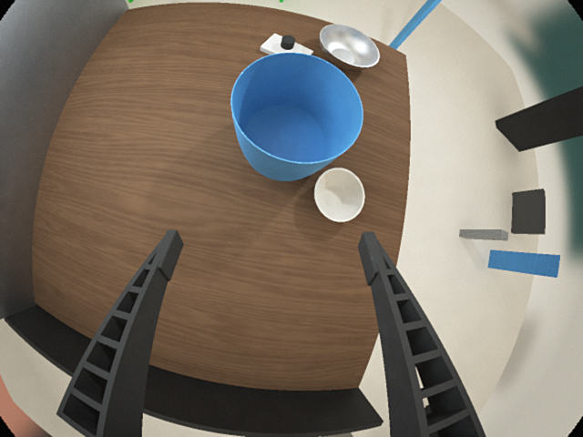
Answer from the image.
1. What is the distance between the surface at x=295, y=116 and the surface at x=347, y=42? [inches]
12.7
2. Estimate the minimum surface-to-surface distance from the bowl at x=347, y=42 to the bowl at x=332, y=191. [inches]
10.8
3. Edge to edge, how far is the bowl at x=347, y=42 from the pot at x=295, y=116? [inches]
5.8
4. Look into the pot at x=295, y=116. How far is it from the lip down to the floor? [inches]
6.6
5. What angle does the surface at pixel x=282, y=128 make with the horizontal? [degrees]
0
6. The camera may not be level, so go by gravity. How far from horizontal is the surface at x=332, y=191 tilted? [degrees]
1
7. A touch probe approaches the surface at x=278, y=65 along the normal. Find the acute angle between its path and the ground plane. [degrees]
0
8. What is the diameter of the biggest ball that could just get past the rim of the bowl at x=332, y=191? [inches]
4.0
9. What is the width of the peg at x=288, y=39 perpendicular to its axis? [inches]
1.4
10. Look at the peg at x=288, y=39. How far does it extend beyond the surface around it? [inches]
1.0
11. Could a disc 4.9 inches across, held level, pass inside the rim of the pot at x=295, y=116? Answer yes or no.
yes
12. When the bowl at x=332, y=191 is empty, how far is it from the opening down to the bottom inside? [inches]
1.5
